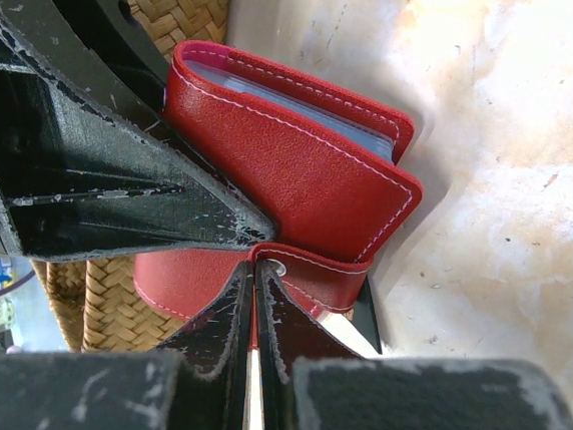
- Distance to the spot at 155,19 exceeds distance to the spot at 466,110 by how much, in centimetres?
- About 5.2 centimeters.
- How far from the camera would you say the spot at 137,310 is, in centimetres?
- About 21.8 centimeters.
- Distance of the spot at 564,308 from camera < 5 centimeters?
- No.
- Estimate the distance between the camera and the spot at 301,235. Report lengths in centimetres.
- About 13.9 centimeters.
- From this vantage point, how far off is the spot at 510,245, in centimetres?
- About 11.3 centimeters.
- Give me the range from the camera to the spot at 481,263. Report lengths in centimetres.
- About 11.9 centimeters.
